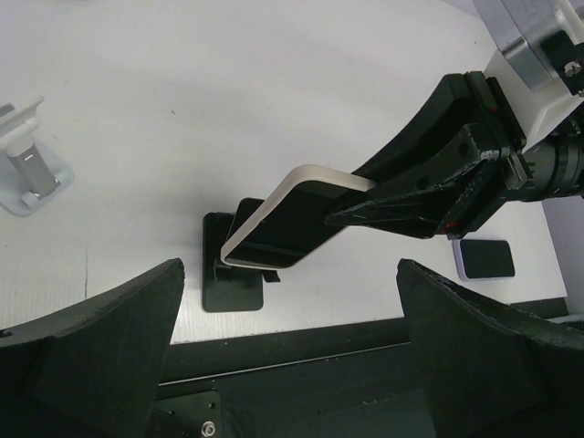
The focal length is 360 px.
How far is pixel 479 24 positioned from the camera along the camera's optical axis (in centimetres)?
88.3

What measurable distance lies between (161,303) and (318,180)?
132 mm

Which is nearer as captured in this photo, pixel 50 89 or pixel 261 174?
pixel 50 89

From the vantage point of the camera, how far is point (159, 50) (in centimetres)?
44.7

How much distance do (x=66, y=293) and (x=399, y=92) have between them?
606mm

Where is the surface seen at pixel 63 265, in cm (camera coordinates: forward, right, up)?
(34.1, -22.2, -3.9)

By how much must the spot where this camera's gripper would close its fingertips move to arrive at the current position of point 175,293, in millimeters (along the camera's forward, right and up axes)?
(-11, -44, -9)

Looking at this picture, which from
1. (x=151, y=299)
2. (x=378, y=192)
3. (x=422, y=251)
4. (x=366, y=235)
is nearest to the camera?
(x=151, y=299)

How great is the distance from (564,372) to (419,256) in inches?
21.33

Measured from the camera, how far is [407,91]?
671 millimetres

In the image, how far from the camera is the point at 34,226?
1.109 feet

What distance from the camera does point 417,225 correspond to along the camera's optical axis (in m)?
0.263

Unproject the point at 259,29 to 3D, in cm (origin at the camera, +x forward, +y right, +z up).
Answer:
(53.6, -5.2, 29.4)

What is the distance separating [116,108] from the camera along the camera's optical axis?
0.404 meters

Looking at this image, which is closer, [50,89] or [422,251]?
[50,89]

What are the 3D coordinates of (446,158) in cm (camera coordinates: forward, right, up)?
(20.1, 8.6, 3.7)

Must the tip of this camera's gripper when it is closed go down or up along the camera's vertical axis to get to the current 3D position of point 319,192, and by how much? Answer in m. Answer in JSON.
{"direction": "up", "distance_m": 0.039}

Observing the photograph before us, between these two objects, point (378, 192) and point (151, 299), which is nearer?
point (151, 299)

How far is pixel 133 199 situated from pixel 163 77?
16.5 cm

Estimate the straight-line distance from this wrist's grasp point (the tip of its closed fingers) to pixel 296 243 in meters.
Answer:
0.162

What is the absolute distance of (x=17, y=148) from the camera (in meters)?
0.273

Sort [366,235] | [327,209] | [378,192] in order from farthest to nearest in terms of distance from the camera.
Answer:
[366,235]
[327,209]
[378,192]

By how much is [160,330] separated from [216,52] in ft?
1.512

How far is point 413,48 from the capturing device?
2.353 feet

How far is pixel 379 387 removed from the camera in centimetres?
47.2

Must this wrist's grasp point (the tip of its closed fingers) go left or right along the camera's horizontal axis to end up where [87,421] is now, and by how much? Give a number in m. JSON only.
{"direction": "left", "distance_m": 0.045}

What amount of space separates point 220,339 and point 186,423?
5.98 inches
